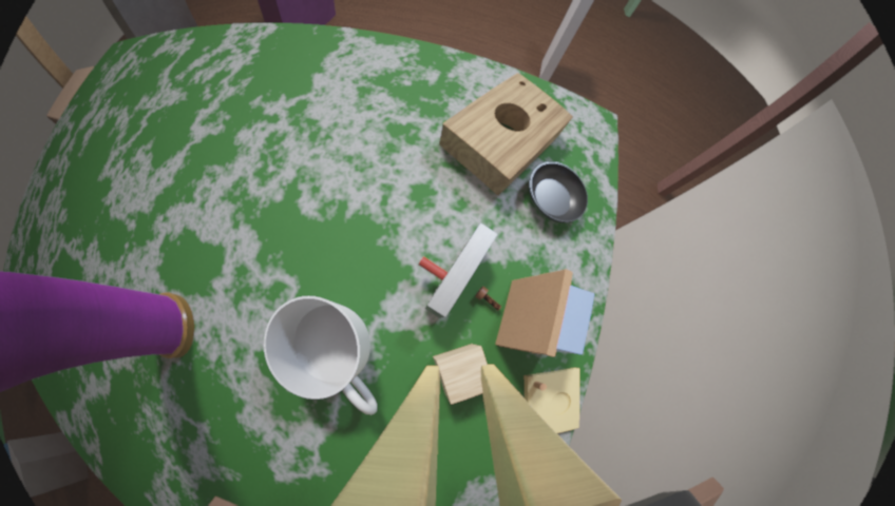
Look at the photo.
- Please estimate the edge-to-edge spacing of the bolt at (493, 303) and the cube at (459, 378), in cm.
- About 4.9cm
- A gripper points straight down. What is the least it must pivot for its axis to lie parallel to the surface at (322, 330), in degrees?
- About 90 deg
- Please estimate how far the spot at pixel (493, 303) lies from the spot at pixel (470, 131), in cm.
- About 21.3cm
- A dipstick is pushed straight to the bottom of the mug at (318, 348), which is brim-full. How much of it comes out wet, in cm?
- About 7.7cm
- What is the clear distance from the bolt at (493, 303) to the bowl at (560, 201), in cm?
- About 12.2cm
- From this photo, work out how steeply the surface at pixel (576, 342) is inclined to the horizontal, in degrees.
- About 0 deg
